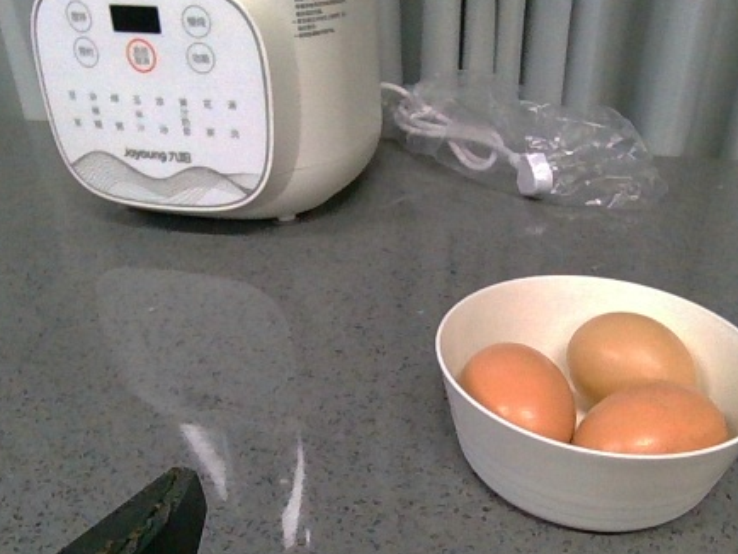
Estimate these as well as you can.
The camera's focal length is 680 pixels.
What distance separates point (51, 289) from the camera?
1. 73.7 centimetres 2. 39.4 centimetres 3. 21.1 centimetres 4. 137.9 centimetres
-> 2.
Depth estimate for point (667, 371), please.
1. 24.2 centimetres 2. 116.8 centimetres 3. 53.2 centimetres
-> 1.
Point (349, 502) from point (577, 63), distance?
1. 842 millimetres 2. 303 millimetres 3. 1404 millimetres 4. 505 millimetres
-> 4.
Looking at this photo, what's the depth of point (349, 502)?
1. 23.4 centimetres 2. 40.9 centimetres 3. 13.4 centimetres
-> 1.
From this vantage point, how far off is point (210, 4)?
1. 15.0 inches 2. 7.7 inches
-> 1.
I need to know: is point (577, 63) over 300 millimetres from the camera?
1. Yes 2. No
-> 1.
